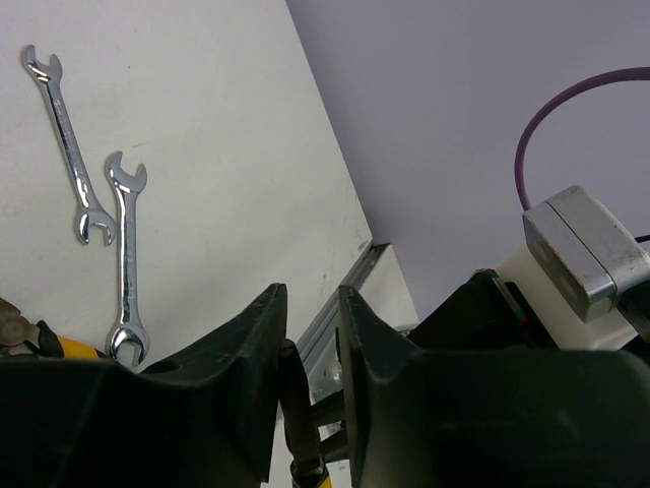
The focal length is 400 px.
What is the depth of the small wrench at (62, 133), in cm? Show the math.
Physical span ≈ 13.4 cm
Endpoints: (33, 46), (94, 225)
Span in pixels = √((94 − 33)² + (225 − 46)²) = 189 px
Distance from the camera = focal length × physical span ÷ span in pixels = 400 × 13.4 ÷ 189 = 28.4 cm
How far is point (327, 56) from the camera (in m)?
0.676
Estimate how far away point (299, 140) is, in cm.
58.1
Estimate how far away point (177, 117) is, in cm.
38.6
